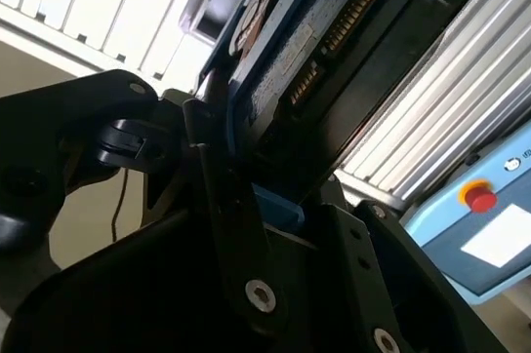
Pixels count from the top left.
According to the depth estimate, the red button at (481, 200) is forty-one centimetres from the camera.
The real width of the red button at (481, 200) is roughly three centimetres.
